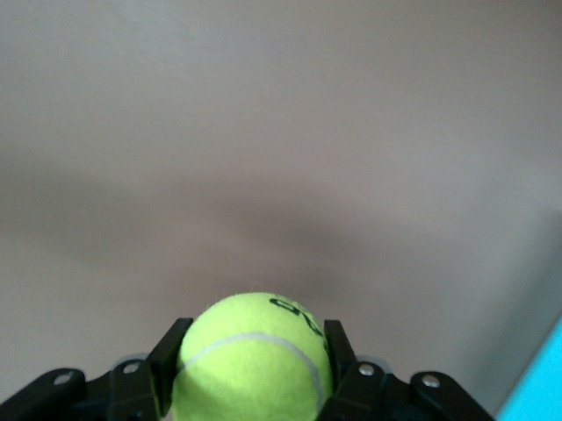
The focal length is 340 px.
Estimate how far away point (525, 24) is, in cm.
28.2
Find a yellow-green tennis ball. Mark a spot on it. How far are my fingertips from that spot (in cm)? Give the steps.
Where the fingertips would meet: at (260, 335), depth ≈ 16.4 cm
Yellow-green tennis ball: at (255, 361), depth ≈ 12.3 cm
Forward = object depth − fingertip depth = 12.3 − 16.4 = -4.1 cm
Right of the fingertips ≈ 0.1 cm
Down from the fingertips ≈ -0.5 cm
Distance = √(forward² + right² + down²) = √((-4.1)² + 0.1² + (-0.5)²) = 4.1 cm
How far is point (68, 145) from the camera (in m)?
0.259
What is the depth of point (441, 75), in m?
0.284
